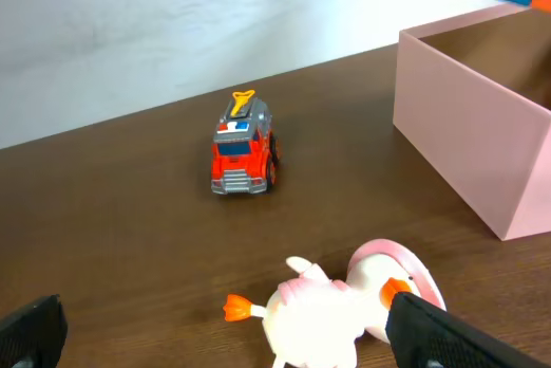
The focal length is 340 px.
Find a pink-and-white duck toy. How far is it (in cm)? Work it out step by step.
Pixel: (320, 311)
Edge pixels: (271, 348), (415, 256)
Span in pixels = sqrt((415 - 271)^2 + (348 - 256)^2) = 171 px
True span ≈ 10.2 cm
Distance = focal length * true span / span in pixels = 340 * 10.2 / 171 = 20.3 cm
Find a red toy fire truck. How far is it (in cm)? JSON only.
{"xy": [245, 163], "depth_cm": 32.5}
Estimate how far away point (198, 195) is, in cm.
37.6
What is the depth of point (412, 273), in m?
0.20
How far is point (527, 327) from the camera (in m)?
0.20
